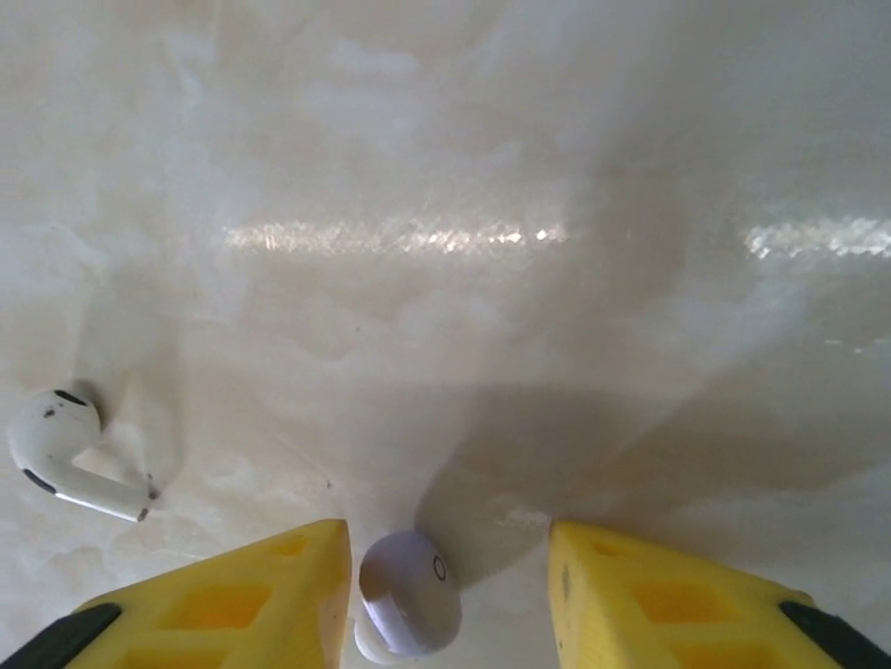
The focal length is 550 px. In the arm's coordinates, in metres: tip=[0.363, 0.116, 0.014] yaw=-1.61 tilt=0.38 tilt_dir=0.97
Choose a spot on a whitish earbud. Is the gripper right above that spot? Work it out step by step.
Whitish earbud: pixel (53, 428)
Spot straight below the gripper: (457, 532)
Error right in the image: about -0.082 m
Error up in the image: about 0.014 m
Image right, in the arm's axes = (cos(yaw), sin(yaw)) = (cos(-1.61), sin(-1.61)) = (-0.039, -0.999)
Image up, in the arm's axes = (-sin(yaw), cos(yaw)) = (0.999, -0.039)
Move = error right * image right + error up * image up = -0.082 * (-0.039, -0.999) + 0.014 * (0.999, -0.039) = (0.017, 0.081) m
Target = tip + move = (0.363, 0.116) + (0.017, 0.081) = (0.380, 0.197) m
Distance to move = sqrt(0.017^2 + 0.081^2) = 0.083 m
Lined up (within 0.02 m)? 0.083 >= 0.02, so no
